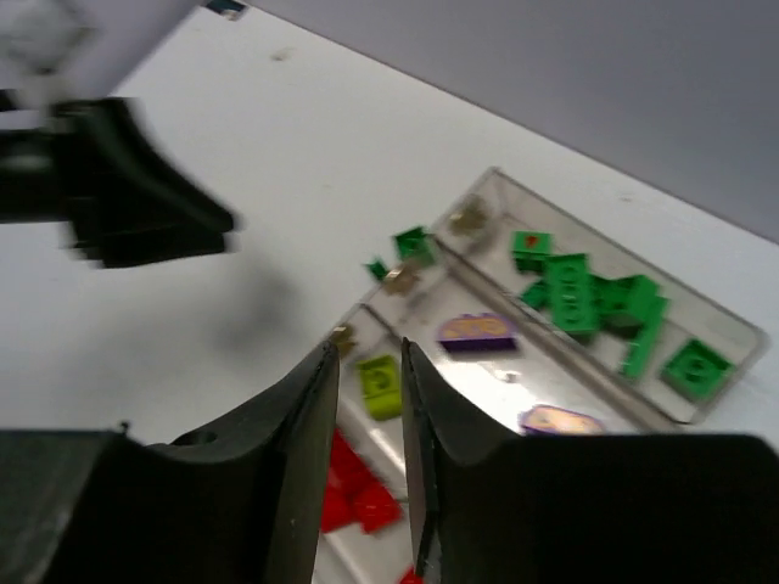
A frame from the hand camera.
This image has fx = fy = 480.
<question>Knock the purple lego at (488,331) into the green brick at (639,349): which way does the green brick at (639,349) go on camera, left or right?
1: left 2: right</question>
<answer>2: right</answer>
<question>A robot computes the horizontal offset from the small dark green lego at (696,371) to the purple lego at (488,331) in image pixels, with x increasing rightward. Is that offset positive or negative?
1: negative 2: positive</question>
<answer>1: negative</answer>
<question>Should someone who says the green brick at (639,349) appears right of the gripper in the wrist camera view be corrected?
1: yes 2: no</question>
<answer>2: no</answer>
